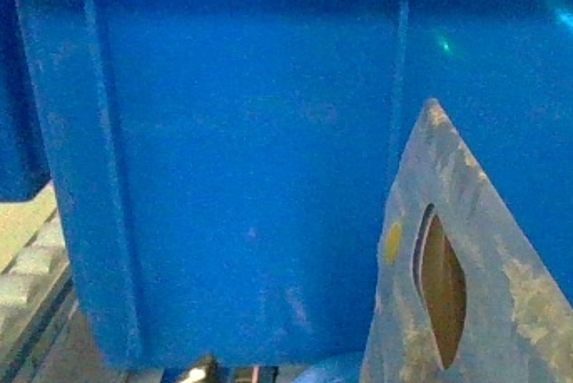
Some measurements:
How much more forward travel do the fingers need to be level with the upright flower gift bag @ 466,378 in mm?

12 millimeters

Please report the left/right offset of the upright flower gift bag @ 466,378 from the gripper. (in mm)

Right by 8 millimeters

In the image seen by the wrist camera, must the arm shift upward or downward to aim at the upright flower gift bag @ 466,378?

Down

